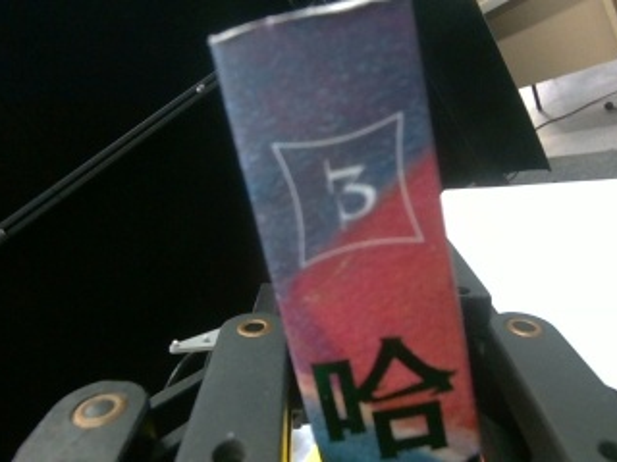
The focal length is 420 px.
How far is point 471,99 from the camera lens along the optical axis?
55.80 inches

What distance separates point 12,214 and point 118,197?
0.787 feet

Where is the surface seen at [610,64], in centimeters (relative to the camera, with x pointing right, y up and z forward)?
(155.8, 86.2, 208.4)

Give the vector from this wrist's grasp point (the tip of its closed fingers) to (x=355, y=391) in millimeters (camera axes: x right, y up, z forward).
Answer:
(-6, -18, -47)

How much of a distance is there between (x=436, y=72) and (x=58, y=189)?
121.2cm

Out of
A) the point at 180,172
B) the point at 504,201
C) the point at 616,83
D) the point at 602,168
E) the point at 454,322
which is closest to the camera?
the point at 454,322

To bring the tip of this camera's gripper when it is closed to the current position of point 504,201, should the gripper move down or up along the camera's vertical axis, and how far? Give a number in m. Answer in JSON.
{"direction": "up", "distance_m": 0.044}

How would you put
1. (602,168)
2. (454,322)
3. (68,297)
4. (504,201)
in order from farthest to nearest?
(602,168)
(68,297)
(504,201)
(454,322)

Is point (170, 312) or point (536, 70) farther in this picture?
point (536, 70)

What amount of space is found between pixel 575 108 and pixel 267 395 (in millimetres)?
2388

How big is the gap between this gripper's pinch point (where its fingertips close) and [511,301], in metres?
0.327

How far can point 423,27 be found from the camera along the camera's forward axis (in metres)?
1.361

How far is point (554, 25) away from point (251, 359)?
1772 millimetres

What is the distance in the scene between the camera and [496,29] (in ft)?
5.149

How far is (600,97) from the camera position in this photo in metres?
1.890

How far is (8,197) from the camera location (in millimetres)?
1046

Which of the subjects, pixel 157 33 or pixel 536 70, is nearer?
pixel 157 33

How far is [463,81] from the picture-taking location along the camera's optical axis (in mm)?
1395

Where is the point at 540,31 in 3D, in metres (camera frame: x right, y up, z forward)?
(0.836, 0.719, 1.465)

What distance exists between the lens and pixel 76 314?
1.106 meters

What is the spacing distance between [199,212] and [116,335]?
0.403 m

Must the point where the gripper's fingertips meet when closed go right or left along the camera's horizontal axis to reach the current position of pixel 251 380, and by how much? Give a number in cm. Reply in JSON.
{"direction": "left", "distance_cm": 2.2}

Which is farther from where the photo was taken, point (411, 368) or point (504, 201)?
point (504, 201)

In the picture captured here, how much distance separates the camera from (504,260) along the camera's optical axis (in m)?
0.431

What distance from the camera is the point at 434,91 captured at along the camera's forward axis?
1.472 m

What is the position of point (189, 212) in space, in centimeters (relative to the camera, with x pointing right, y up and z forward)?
(-34.2, 5.3, 122.9)

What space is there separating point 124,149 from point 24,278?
407mm
